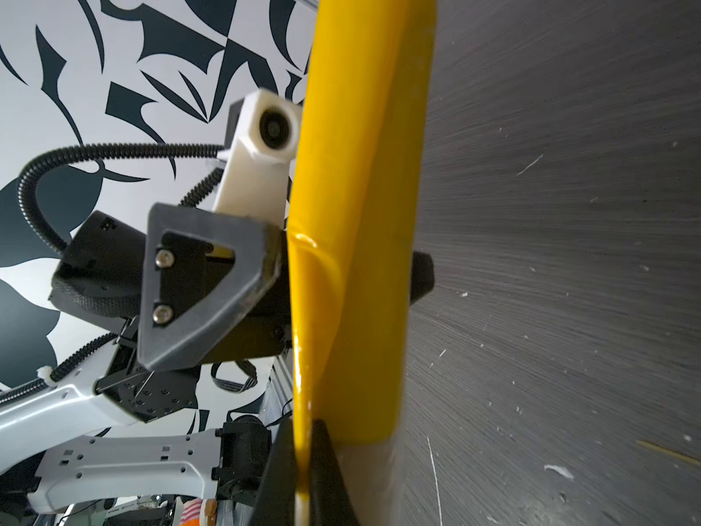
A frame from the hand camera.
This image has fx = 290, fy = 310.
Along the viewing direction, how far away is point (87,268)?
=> 15.9 cm.
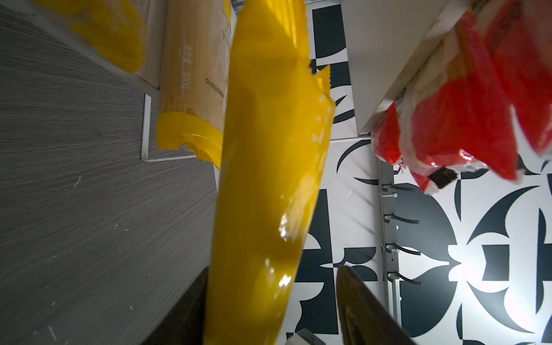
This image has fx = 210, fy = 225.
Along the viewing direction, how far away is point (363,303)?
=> 7.3 cm.
